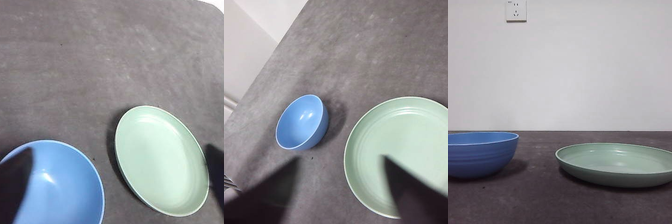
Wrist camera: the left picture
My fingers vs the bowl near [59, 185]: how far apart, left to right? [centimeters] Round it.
Maybe 8 cm left.
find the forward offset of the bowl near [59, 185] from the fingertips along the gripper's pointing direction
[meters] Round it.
0.19 m ahead.
